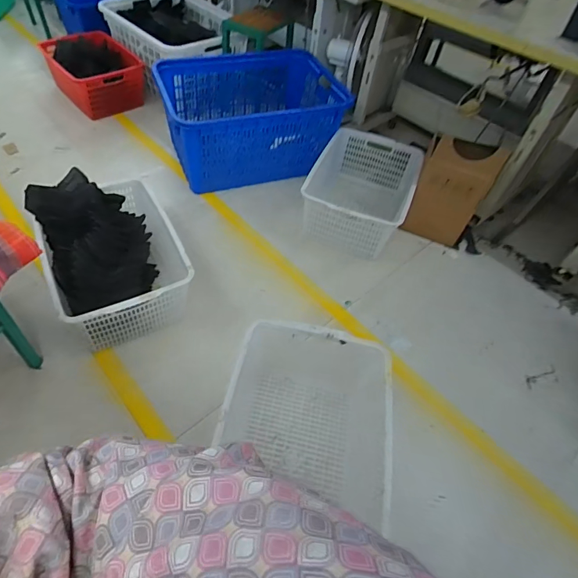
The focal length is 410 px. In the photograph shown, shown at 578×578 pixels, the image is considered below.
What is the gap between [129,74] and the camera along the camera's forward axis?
76.40 inches

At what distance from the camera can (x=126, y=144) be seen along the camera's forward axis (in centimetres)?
187.4

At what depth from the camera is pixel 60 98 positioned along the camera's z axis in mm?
2061

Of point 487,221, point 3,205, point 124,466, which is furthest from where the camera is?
point 487,221

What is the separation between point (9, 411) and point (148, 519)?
1.186 m

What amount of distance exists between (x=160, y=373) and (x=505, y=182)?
1457 millimetres

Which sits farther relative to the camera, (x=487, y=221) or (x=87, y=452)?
(x=487, y=221)

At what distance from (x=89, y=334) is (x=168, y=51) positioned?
1.436 m

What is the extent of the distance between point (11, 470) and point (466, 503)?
1.183m

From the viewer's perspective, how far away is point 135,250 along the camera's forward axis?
1.331 m

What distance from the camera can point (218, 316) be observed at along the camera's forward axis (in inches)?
47.31

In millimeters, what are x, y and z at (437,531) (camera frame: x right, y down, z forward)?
(417, 686, 1241)

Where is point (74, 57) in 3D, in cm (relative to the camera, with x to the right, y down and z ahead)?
(-108.9, -117.5, 193.0)

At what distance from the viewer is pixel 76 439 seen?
116.0 centimetres

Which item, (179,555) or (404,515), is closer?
(179,555)

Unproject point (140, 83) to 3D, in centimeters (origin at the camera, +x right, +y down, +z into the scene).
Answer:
(-77.6, -107.4, 202.3)

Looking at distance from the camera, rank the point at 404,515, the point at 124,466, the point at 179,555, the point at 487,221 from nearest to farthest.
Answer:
1. the point at 179,555
2. the point at 124,466
3. the point at 404,515
4. the point at 487,221

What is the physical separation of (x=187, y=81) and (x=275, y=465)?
165.0 centimetres

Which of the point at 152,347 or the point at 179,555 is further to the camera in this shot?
the point at 152,347

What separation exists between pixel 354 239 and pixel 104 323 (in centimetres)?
92.9

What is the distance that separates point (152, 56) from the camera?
192.0cm

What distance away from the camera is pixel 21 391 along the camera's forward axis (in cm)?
118.0

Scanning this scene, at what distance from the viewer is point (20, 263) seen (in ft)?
3.111
